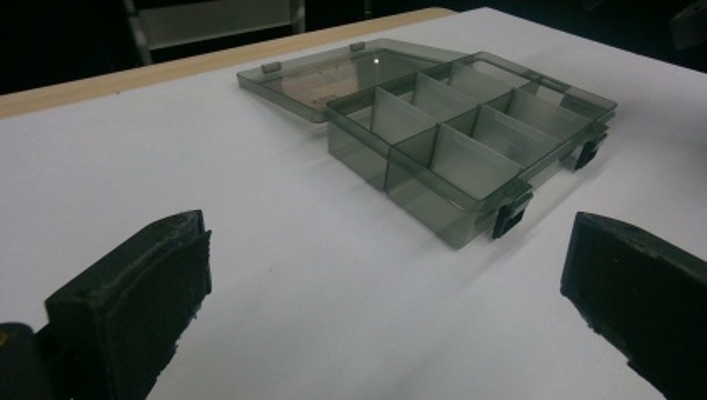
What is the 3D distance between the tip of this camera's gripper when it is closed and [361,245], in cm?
10.6

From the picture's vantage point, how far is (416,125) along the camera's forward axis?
0.849 feet

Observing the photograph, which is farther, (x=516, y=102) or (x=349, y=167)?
(x=516, y=102)

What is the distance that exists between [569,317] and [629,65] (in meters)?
0.43

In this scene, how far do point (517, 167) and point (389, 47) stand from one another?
29.1 centimetres

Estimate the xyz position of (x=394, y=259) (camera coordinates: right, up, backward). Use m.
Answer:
(0.024, -0.034, -0.211)

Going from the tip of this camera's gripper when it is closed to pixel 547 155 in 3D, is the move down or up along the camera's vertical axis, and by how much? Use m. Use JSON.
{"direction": "up", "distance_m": 0.035}

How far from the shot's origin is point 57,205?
0.23 meters

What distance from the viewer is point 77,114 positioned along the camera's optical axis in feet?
1.00

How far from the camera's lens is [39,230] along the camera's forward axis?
0.21 metres

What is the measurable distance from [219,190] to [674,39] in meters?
0.31

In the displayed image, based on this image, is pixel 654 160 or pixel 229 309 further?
pixel 654 160

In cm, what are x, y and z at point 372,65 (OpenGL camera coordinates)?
(2.1, 15.1, -40.6)

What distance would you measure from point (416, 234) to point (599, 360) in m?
0.11

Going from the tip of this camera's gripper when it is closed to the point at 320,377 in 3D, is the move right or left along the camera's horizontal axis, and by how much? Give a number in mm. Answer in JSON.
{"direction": "left", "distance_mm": 24}

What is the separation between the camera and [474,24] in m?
0.54

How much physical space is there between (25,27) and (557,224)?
1466 millimetres

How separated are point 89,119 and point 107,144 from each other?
1.81 inches

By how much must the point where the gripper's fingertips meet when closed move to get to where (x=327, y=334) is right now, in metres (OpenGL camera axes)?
(-0.022, -0.058, -0.062)

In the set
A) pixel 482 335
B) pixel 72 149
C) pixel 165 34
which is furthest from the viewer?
pixel 165 34

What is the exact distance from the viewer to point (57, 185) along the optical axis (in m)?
0.24

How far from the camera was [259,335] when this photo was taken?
0.17 metres

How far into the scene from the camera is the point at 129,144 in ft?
0.91

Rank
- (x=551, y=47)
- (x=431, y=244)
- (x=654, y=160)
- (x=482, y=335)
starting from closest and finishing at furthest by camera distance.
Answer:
(x=482, y=335) → (x=431, y=244) → (x=654, y=160) → (x=551, y=47)

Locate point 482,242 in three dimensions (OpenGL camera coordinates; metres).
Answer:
(0.080, -0.026, -0.224)

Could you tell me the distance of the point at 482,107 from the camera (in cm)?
26.7

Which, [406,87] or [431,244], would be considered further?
[406,87]
